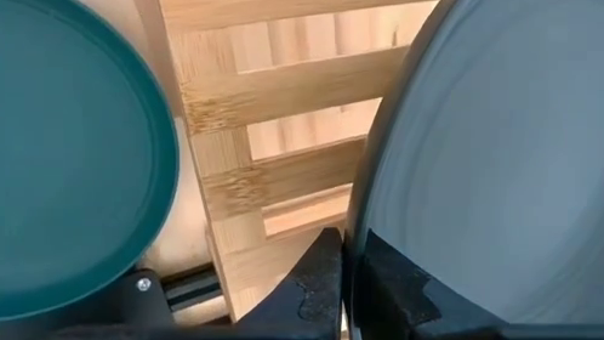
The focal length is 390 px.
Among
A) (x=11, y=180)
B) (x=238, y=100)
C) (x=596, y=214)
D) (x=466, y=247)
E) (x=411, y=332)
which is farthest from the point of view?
(x=11, y=180)

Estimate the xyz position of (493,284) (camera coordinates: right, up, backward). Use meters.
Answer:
(0.076, -0.046, -0.152)

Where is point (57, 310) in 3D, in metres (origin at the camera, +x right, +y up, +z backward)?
(-0.159, -0.092, -0.257)

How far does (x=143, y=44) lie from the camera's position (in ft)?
0.823

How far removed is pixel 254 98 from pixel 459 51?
5.9cm

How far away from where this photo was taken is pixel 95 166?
262 mm

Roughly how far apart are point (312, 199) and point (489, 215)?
0.067m

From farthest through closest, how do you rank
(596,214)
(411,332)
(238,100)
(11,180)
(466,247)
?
(11,180) > (596,214) > (466,247) > (238,100) > (411,332)

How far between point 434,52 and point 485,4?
0.102 ft

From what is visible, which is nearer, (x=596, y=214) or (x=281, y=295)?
(x=281, y=295)

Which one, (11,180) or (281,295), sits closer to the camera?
(281,295)

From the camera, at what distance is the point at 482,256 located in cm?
14.6

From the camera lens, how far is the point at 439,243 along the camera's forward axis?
133mm

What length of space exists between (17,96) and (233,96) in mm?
195

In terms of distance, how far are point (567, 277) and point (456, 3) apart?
0.143 meters

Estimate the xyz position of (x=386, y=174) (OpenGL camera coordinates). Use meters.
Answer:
(0.024, -0.001, -0.110)

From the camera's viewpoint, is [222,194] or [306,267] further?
[222,194]

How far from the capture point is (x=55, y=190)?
257 mm

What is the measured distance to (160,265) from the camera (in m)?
0.297

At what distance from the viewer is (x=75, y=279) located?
26.0 cm

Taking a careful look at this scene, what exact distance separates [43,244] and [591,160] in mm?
314

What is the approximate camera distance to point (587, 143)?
0.150 meters

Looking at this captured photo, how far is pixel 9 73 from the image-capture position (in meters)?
0.230
